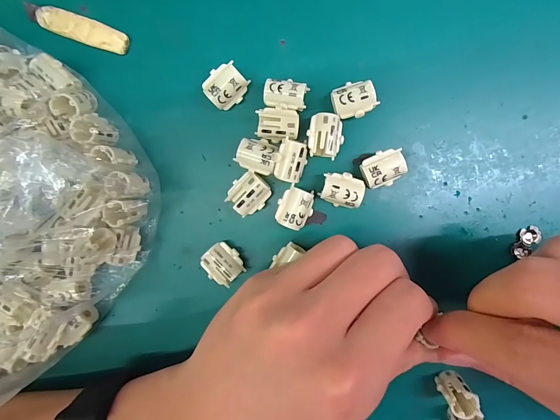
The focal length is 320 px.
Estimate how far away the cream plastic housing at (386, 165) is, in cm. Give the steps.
Edges: (362, 175), (405, 161)
True span ≈ 2.5 cm
Span in the image = √((405 − 362)² + (175 − 161)²) = 45 px
Depth = focal length × true span / span in the image = 320 × 2.5 / 45 = 17.8 cm
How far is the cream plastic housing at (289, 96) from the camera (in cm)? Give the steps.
Edges: (264, 83), (309, 90)
True span ≈ 2.5 cm
Span in the image = √((309 − 264)² + (90 − 83)²) = 46 px
Depth = focal length × true span / span in the image = 320 × 2.5 / 46 = 17.4 cm
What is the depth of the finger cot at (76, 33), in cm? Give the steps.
Edges: (34, 13), (129, 45)
True span ≈ 5.6 cm
Span in the image = √((129 − 34)² + (45 − 13)²) = 100 px
Depth = focal length × true span / span in the image = 320 × 5.6 / 100 = 17.9 cm
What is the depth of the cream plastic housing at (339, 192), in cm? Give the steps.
Edges: (318, 194), (364, 194)
True span ≈ 2.5 cm
Span in the image = 364 − 318 = 46 px
Depth = focal length × true span / span in the image = 320 × 2.5 / 46 = 17.4 cm
